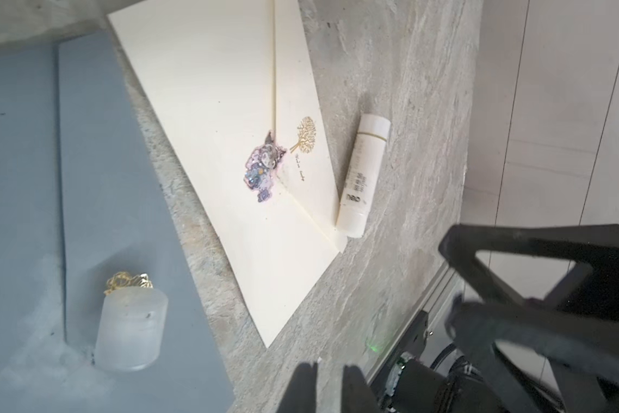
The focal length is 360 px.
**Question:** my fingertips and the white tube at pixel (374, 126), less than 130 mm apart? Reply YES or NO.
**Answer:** NO

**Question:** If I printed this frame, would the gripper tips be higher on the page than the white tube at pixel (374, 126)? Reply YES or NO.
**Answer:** NO

